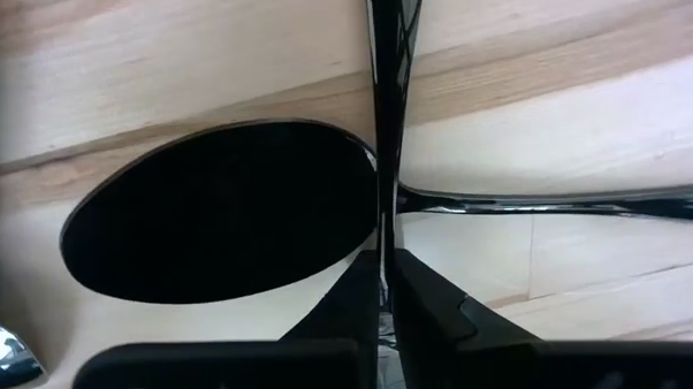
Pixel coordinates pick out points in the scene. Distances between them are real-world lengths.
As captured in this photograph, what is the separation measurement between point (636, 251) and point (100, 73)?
135mm

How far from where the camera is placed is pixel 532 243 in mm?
97

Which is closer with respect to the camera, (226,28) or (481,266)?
(226,28)

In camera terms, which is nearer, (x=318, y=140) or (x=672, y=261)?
(x=318, y=140)

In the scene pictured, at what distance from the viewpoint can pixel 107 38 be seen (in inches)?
2.61

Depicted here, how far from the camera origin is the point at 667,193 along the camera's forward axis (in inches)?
3.63

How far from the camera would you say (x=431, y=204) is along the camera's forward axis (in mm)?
88

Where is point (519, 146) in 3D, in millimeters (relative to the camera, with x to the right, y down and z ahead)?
(38, -11, 82)

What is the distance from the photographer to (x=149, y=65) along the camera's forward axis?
0.222 ft

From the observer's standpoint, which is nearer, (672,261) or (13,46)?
(13,46)

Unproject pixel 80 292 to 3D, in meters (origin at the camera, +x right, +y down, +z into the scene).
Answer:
(-0.067, 0.025, 0.092)

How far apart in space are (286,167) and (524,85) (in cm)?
5.2

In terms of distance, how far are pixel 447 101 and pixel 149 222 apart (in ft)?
0.230

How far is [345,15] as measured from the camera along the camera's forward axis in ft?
0.221

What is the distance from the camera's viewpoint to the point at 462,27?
69mm

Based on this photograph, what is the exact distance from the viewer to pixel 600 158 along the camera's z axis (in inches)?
3.38

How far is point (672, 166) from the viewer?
0.290ft

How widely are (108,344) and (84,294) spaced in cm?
2.0

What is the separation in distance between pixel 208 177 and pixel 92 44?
3.1 cm

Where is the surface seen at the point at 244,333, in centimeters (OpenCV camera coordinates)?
(-2.9, 4.0, 10.6)

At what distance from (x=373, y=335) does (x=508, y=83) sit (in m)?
0.055
